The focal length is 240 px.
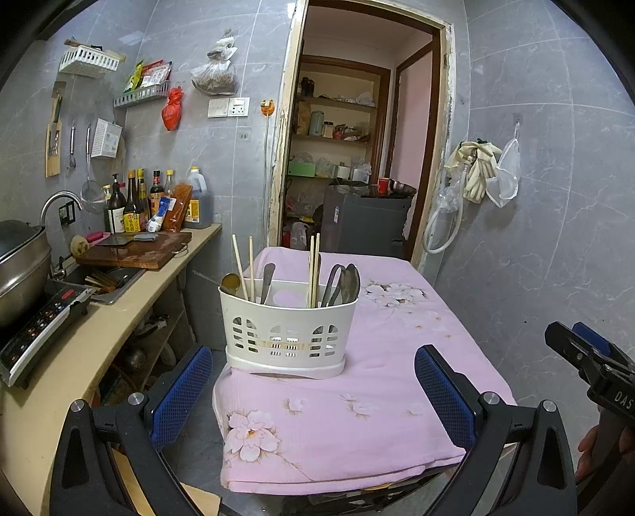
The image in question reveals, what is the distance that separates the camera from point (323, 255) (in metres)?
0.771

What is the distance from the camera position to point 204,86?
0.644 m

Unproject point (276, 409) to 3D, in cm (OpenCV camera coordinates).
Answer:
(-4.7, 16.7, 27.5)

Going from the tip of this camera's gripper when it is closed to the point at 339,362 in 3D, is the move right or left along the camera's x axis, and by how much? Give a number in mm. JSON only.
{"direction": "right", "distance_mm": 40}

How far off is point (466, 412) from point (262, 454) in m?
0.251

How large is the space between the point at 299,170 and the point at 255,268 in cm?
153.4

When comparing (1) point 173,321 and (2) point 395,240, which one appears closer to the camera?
(1) point 173,321

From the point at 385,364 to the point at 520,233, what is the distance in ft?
2.289

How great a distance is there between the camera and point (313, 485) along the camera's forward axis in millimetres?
190

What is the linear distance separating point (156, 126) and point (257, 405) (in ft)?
3.696

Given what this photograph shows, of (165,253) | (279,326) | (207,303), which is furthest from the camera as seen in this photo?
(207,303)

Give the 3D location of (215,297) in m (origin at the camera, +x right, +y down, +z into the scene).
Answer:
(-0.488, 0.102, 1.143)

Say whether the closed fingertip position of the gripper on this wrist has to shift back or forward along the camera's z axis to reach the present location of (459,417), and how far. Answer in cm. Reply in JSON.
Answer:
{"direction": "back", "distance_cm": 7.0}

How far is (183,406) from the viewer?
74 mm

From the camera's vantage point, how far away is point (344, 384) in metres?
0.340

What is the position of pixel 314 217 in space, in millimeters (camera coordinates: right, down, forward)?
(11, -490, 1983)

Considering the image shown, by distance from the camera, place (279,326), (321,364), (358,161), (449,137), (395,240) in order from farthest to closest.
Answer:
(358,161) > (395,240) > (449,137) > (321,364) > (279,326)

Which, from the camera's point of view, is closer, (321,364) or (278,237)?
(321,364)

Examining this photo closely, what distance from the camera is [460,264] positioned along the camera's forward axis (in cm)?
96.8

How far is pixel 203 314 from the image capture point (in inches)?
46.49

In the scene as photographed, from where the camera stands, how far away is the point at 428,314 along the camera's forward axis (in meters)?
0.532

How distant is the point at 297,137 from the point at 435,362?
231.6cm

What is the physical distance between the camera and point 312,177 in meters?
2.055

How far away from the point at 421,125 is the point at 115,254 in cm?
181.6

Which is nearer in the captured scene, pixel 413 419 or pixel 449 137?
pixel 413 419

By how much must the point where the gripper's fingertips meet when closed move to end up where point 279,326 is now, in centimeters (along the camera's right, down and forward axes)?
(-4.3, 2.8, 17.4)

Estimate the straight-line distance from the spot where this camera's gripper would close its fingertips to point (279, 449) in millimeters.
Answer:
191
